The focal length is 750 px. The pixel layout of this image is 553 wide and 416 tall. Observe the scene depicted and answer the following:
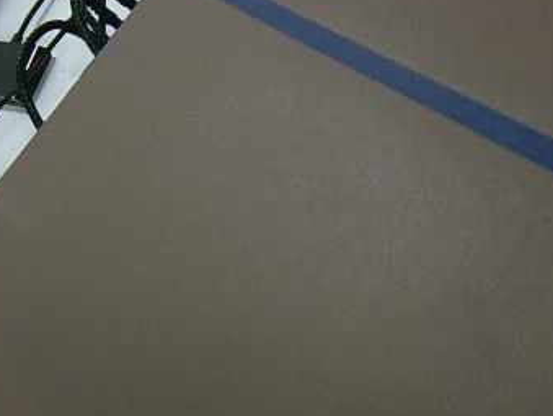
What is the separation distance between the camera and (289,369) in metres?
0.253

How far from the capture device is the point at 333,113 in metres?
0.288

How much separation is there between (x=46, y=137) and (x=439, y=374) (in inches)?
8.38

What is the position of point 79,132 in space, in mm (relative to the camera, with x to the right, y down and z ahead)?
(-89, -34, 341)

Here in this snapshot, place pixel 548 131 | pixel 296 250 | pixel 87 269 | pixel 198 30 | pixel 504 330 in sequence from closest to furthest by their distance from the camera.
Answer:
pixel 504 330 → pixel 548 131 → pixel 296 250 → pixel 87 269 → pixel 198 30

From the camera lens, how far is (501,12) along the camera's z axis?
27.4cm

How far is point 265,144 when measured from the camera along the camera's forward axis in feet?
0.969

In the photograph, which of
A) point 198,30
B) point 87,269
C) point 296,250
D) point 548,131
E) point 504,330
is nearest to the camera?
point 504,330

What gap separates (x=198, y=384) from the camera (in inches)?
10.45

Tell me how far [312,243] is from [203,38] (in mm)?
118

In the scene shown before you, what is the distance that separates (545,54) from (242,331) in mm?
143

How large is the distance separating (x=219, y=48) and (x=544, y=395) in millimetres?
194

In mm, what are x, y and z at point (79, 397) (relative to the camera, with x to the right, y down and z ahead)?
(-74, 71, 285)

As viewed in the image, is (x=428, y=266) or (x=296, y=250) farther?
(x=296, y=250)

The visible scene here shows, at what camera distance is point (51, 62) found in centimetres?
53.3

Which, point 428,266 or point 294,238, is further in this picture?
point 294,238

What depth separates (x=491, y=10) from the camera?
0.276m

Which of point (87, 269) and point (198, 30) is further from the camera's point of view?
point (198, 30)

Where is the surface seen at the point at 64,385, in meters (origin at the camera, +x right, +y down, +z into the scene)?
(-0.081, 0.068, 0.290)

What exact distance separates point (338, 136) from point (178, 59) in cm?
9.2

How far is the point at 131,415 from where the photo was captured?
10.70 inches

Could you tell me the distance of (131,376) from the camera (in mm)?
279

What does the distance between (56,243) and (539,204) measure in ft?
0.641
